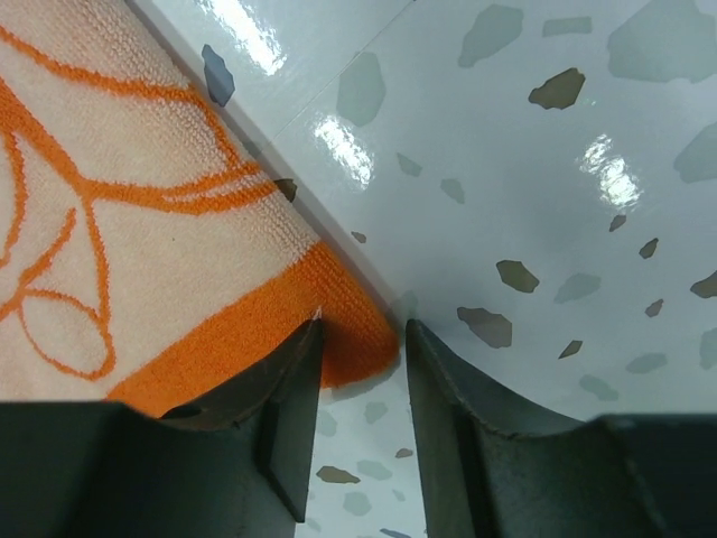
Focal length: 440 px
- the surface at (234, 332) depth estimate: 16 cm.
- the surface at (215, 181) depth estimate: 13 cm.
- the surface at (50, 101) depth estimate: 13 cm.
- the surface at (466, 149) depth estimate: 12 cm.
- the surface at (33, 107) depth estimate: 13 cm.
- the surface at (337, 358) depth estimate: 16 cm.
